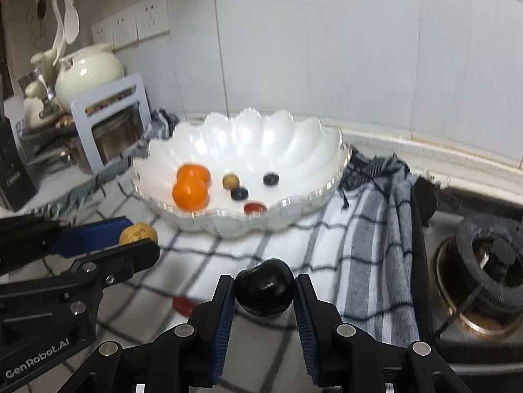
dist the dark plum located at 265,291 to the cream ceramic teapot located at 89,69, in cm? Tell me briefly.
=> The distance is about 50.7 cm.
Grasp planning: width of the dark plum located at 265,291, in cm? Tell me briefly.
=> Just about 2.8 cm.
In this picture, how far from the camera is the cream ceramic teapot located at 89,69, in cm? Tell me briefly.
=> The camera is 34.6 cm from the cream ceramic teapot located at 89,69.
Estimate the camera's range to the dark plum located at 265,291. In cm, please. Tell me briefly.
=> The dark plum located at 265,291 sits about 10.9 cm away.
